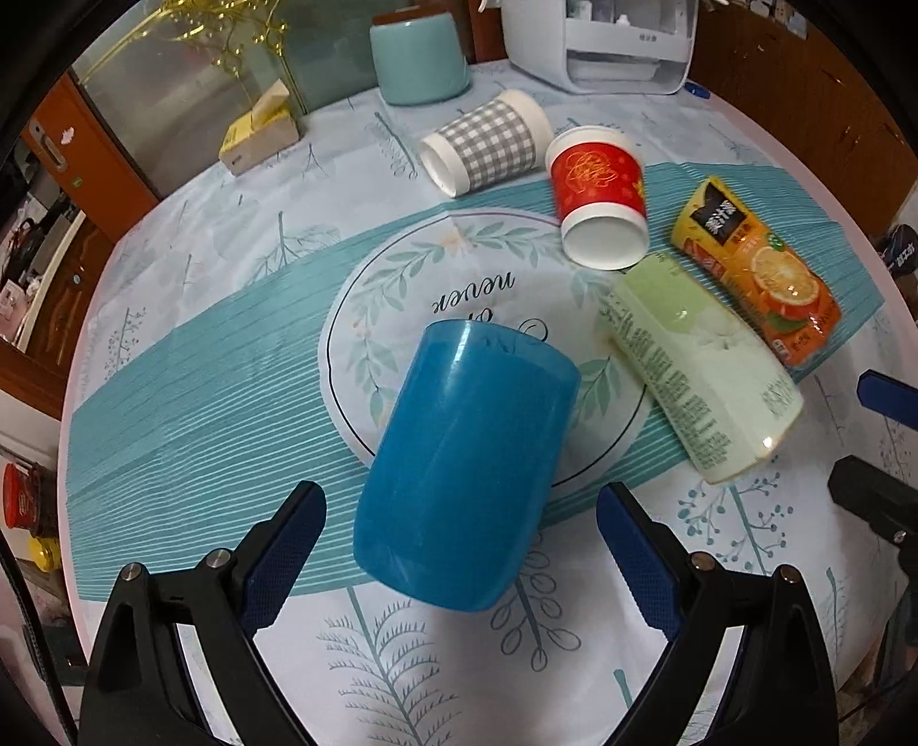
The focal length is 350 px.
What distance separates the green milk-tea bottle from the camera in cm? Leave out the unit. 12.3
What's the camera's distance to the tissue box in cm? Leave out the unit. 29.3
I'm curious how wide the blue plastic cup seen at (464, 464) is. Give it in cm. Leave out the unit. 6.9
